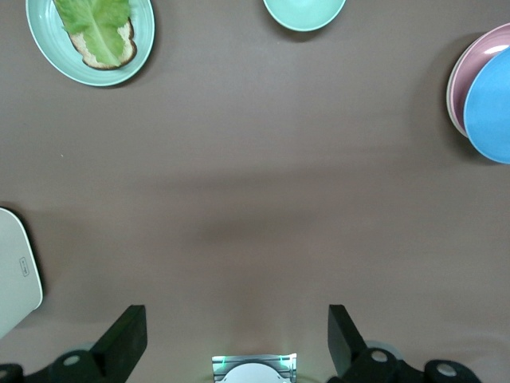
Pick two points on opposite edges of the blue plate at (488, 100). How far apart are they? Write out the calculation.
Actual size ~ 16.1 cm
Edges: (486, 64), (486, 156)
Size in pixels = 156 - 64 = 92 px
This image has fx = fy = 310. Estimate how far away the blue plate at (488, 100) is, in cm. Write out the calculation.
Depth = focal length * actual size / size in pixels = 310 * 16.1 / 92 = 54.2 cm
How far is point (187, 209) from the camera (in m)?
0.606
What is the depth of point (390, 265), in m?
0.650
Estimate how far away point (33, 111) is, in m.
0.550
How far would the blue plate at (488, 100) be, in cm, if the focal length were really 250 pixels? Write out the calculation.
Depth = focal length * actual size / size in pixels = 250 * 16.1 / 92 = 43.8 cm
